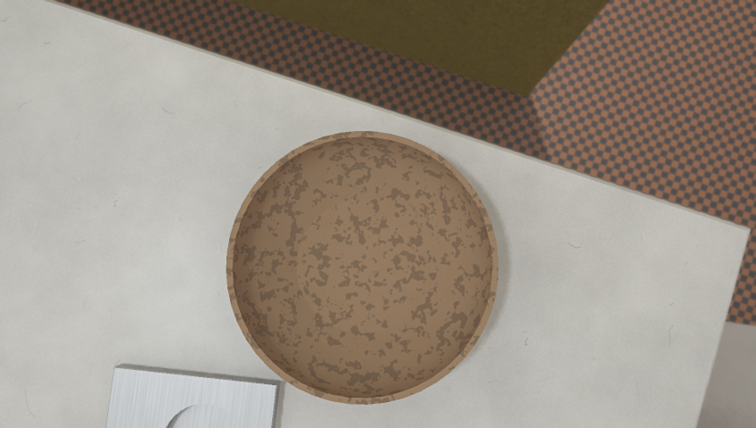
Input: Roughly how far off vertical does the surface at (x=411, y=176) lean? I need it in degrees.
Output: 48
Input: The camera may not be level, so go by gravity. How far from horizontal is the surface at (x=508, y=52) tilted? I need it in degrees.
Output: 90
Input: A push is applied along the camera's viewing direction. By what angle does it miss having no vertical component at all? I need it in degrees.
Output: 85
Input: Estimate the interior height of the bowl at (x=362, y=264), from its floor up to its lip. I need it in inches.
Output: 1
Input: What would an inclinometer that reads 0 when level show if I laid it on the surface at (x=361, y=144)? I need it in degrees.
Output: 70
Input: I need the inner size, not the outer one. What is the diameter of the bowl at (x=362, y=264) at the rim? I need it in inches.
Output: 4
